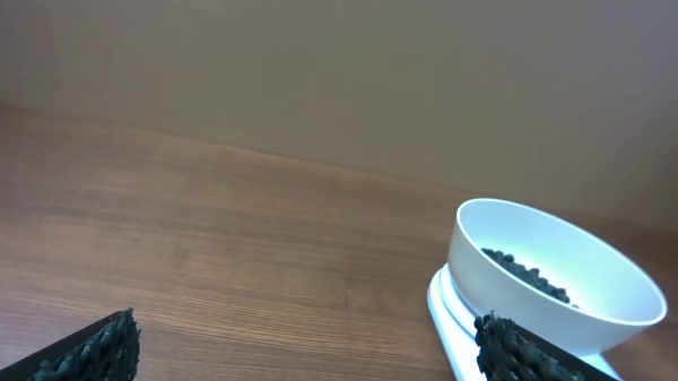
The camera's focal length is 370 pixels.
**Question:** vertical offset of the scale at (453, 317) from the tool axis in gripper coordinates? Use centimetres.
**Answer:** The gripper should go 16.3 centimetres down.

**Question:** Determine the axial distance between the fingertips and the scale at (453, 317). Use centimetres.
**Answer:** Around 18.0 centimetres to go.

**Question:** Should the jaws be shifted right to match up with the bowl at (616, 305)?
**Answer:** yep

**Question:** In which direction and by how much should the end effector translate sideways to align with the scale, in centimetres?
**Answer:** For the scale: 12.2 centimetres right.

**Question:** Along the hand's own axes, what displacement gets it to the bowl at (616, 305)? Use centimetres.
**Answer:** It's 26.4 centimetres right, 15.0 centimetres down and 17.9 centimetres forward.

